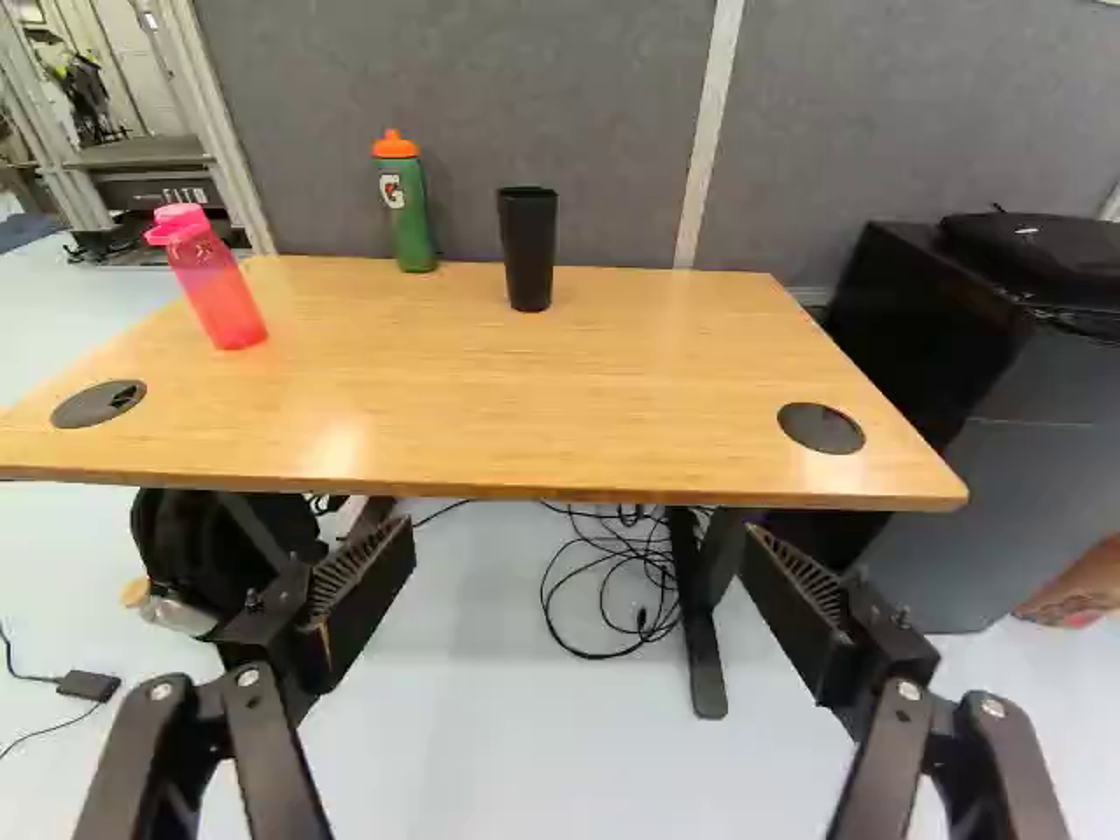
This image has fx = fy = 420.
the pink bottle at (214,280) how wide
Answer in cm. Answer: 7.2 cm.
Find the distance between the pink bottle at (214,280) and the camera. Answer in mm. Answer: 501 mm.
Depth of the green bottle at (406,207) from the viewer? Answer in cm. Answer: 71.8 cm.
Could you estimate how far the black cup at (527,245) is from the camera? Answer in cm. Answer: 60.7 cm.
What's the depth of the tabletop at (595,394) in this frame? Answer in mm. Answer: 510 mm.
